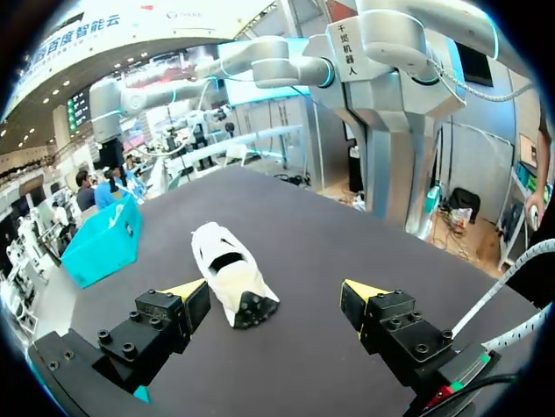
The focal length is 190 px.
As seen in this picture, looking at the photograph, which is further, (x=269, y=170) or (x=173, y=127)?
(x=269, y=170)

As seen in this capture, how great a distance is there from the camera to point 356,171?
2.025m

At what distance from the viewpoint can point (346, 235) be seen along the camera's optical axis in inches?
16.61

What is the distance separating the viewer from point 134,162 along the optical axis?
13.613ft

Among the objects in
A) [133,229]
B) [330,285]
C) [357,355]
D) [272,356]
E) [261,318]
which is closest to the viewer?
[357,355]

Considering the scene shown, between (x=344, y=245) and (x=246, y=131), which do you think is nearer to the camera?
(x=344, y=245)

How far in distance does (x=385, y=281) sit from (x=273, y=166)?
11.702 ft

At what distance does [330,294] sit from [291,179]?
263.1cm

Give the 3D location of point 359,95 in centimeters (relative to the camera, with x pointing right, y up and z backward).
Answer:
(25.4, 35.4, -45.9)

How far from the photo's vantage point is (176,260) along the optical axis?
43.7cm

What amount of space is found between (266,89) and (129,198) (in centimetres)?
143.8

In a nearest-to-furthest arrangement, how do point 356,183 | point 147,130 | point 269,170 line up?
point 356,183, point 269,170, point 147,130

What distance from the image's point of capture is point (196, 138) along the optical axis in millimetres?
2905

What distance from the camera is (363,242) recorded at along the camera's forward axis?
388 mm

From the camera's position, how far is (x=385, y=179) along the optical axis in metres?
0.647

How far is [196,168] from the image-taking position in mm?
3391

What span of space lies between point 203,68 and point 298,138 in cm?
247.1

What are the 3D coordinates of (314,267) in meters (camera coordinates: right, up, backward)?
(0.074, -0.118, -0.356)

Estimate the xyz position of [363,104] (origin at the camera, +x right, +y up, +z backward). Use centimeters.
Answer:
(26.7, 32.7, -46.7)

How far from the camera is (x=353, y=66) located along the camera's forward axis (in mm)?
394

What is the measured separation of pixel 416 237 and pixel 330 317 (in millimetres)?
294

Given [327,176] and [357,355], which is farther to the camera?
[327,176]

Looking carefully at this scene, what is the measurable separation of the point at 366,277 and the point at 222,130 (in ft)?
19.075
